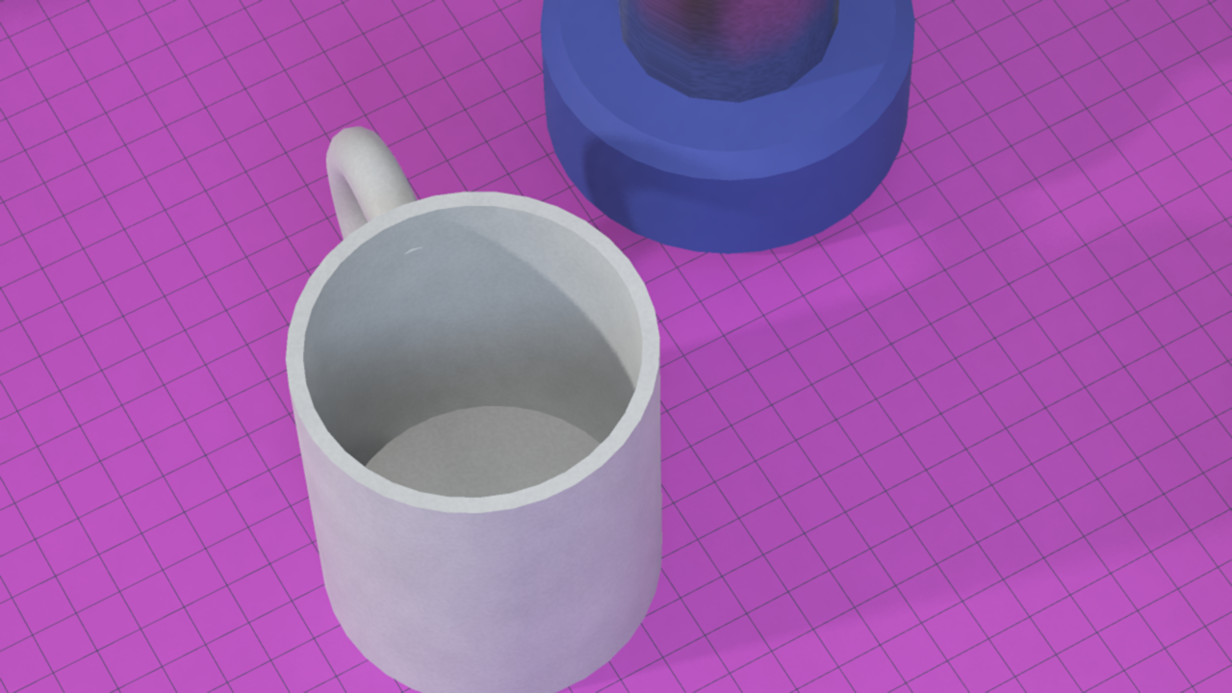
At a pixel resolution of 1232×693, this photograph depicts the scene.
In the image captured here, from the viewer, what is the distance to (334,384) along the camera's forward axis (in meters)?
0.70

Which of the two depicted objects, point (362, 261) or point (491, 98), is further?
point (491, 98)

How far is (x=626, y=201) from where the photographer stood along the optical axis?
75.3cm

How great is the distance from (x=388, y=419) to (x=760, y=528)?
75 millimetres

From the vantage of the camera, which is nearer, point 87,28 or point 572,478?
point 572,478

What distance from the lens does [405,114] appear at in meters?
0.78

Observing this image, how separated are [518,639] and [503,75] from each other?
5.76 inches

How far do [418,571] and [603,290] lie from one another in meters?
0.06

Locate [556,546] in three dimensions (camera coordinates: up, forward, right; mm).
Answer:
(-35, 664, -10)

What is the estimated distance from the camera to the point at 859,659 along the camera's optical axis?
28.18 inches

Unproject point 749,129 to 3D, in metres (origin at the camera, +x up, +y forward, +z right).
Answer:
(0.042, 0.736, 0.026)

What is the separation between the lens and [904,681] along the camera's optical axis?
713mm

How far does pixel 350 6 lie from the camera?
31.33 inches

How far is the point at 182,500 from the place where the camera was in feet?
2.41

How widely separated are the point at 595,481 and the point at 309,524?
0.10 meters

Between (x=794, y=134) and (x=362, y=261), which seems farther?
(x=794, y=134)

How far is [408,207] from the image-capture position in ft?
2.23
